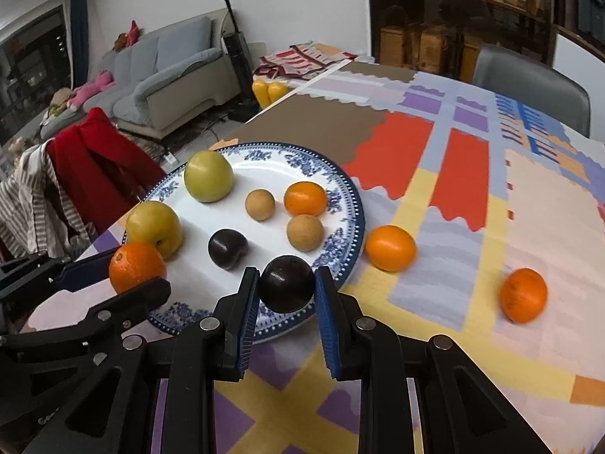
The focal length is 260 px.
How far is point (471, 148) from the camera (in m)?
0.26
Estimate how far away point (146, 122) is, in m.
1.54
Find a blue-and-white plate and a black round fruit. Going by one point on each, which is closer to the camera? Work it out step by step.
Blue-and-white plate: pixel (267, 165), depth ≈ 26.9 cm
Black round fruit: pixel (288, 280), depth ≈ 10.9 cm
Compare the depths: 10.9 < 26.9
Closer to the camera: black round fruit
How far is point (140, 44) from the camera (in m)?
2.15
